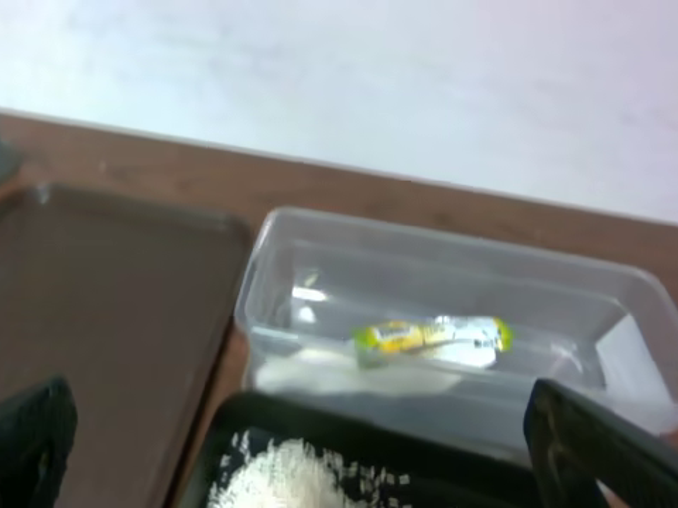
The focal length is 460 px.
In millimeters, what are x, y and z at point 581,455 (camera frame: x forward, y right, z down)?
(83, 41, 35)

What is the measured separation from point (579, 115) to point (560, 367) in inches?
12.14

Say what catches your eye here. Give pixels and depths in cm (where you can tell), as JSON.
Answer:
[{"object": "clear tub", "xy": [269, 282]}, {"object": "green-and-yellow wrapper", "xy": [432, 339], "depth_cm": 38.4}, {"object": "napkin", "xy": [312, 370]}]

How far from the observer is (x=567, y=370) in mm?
427

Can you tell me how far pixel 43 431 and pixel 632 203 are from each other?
27.81 inches

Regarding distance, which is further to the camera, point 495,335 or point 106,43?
point 106,43

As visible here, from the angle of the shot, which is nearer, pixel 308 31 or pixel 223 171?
pixel 308 31

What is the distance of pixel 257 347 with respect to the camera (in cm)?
31.9

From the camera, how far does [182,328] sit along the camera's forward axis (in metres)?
0.402

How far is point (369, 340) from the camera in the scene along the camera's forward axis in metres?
0.369

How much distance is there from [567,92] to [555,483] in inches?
21.88

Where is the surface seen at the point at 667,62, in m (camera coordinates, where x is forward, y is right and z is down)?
(0.517, 0.346, -0.203)

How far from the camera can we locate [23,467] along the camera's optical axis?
0.077m

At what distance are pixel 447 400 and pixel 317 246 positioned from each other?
160mm

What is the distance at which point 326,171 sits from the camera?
629 mm

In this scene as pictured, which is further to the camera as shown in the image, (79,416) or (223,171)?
(223,171)

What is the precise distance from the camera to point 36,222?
47.5 centimetres

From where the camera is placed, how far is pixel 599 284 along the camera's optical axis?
0.395m
